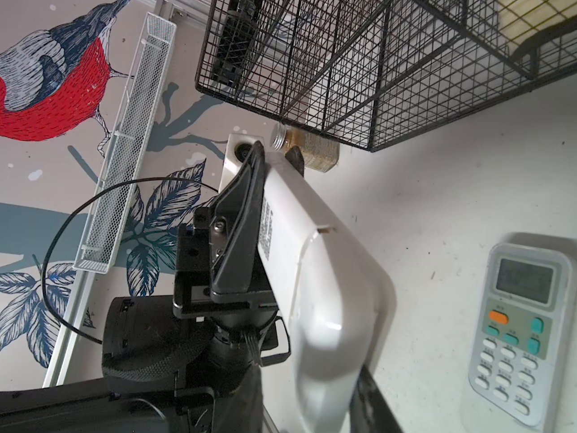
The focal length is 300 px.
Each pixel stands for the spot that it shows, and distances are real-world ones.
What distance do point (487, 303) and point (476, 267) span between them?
37 mm

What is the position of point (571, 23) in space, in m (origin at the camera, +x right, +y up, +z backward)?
(0.184, 0.118, -0.180)

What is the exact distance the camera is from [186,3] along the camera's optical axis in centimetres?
65.5

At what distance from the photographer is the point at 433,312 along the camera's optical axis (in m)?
0.283

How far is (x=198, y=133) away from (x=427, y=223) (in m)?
0.554

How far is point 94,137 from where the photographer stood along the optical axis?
24.75 inches

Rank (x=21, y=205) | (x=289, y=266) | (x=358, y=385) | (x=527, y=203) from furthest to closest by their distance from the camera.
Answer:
(x=21, y=205)
(x=527, y=203)
(x=289, y=266)
(x=358, y=385)

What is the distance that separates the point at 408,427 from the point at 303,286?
27.8cm

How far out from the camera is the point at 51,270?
0.603 meters

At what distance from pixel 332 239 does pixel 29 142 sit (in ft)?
2.351

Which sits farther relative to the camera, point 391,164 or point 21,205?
point 21,205

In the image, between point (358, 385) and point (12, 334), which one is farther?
point (12, 334)

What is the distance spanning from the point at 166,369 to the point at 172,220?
1.585ft

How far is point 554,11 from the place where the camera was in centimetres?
17.9

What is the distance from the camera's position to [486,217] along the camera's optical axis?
0.824 feet

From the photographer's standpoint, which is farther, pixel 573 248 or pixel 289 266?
pixel 573 248

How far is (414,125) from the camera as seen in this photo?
357 millimetres

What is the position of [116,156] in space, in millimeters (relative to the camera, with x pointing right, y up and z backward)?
(-327, 109, -596)

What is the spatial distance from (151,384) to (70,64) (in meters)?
0.635

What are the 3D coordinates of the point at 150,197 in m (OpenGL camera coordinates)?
(-0.291, 0.040, -0.662)

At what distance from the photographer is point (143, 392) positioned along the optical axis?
0.254 meters

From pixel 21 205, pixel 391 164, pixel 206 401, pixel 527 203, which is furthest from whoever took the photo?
pixel 21 205

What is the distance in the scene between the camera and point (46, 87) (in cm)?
60.2
